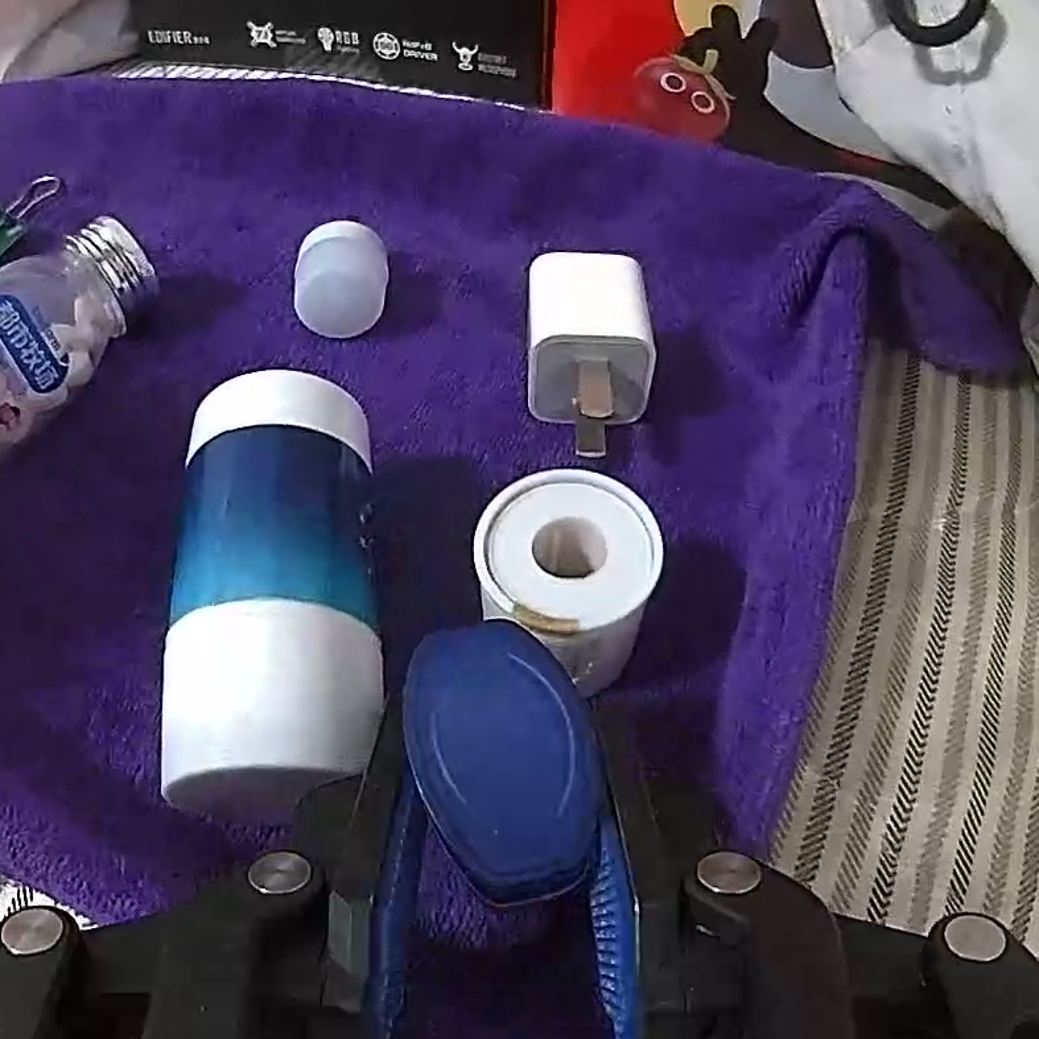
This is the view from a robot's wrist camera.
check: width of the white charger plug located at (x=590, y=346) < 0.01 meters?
nope

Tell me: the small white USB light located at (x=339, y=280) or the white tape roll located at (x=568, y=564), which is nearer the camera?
the white tape roll

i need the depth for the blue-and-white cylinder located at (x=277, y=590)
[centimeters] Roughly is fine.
12 centimeters

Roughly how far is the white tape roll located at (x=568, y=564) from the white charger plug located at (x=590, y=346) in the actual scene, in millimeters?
52 millimeters

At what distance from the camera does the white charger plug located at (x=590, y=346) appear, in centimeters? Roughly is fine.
16 centimeters

